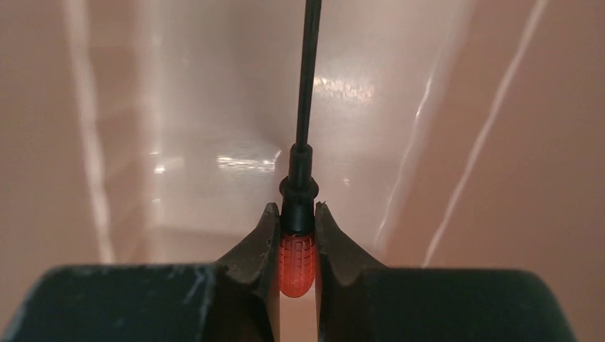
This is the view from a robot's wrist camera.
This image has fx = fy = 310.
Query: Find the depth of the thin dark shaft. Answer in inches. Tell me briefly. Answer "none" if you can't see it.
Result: About 4.6 inches from the camera.
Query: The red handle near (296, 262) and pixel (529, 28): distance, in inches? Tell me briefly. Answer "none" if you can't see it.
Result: approx 5.7 inches
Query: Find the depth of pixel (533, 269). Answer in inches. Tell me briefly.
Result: 4.8 inches.
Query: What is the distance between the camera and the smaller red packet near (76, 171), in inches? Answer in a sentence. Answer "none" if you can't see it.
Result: none
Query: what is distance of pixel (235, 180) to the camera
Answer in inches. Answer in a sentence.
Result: Its depth is about 7.6 inches.
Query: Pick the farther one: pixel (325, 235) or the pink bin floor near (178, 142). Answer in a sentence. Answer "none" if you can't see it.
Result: My answer is the pink bin floor near (178, 142).
